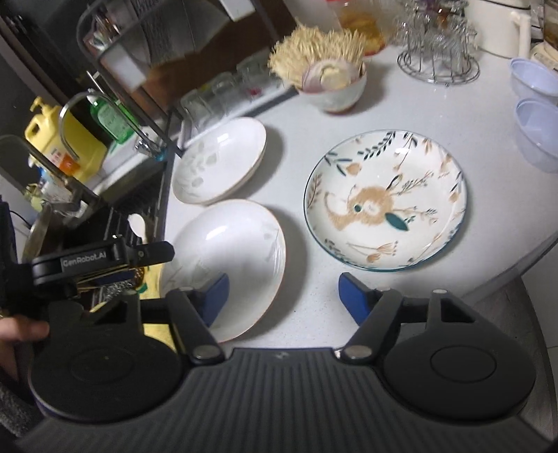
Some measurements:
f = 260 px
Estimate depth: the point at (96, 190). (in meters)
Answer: 0.691 metres.
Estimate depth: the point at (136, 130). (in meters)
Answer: 0.504 metres.
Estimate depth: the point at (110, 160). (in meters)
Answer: 0.658 metres.
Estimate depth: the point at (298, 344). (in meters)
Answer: 0.239 metres.
